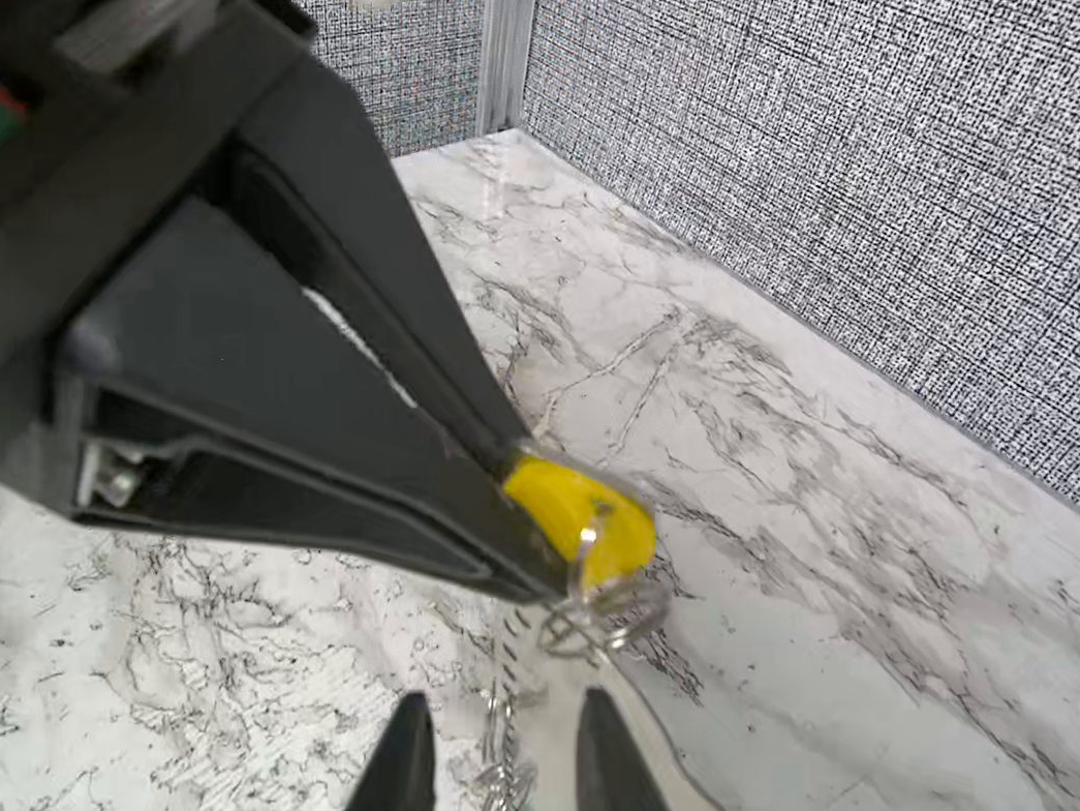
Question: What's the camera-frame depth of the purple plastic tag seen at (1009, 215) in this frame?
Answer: I can't find the purple plastic tag in this picture.

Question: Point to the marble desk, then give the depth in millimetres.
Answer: (945, 707), 368 mm

